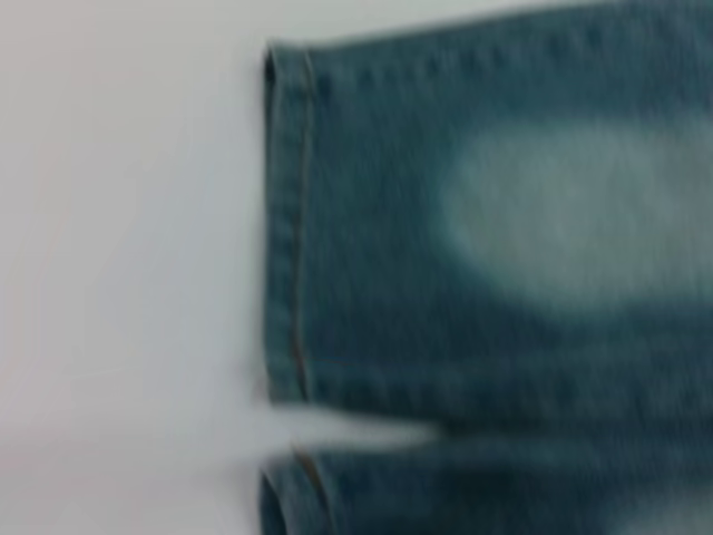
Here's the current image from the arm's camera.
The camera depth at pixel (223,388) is 29.2 cm.
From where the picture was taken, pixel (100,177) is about 34.9 cm away.
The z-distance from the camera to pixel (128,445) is 28.1 cm.
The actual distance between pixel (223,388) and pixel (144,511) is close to 5.6 cm.
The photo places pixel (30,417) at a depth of 28.8 cm.
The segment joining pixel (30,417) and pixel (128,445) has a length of 4.5 cm.
